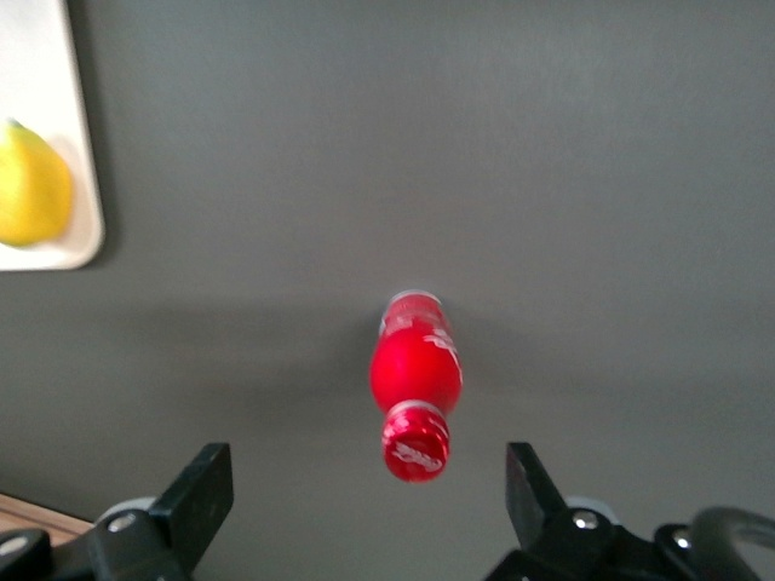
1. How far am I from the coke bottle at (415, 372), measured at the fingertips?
0.060 m.
